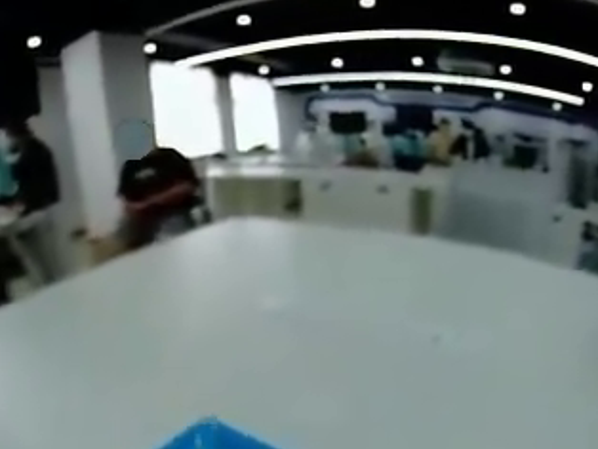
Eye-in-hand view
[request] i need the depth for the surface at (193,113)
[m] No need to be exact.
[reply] about 4.91 m
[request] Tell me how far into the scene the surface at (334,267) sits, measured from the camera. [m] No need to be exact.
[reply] about 0.76 m
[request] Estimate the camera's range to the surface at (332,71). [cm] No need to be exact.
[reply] about 546 cm
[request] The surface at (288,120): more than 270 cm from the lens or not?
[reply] yes
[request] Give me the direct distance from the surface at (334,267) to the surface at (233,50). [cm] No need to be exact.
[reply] about 481 cm
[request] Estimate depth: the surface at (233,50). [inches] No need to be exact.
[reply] about 192 in
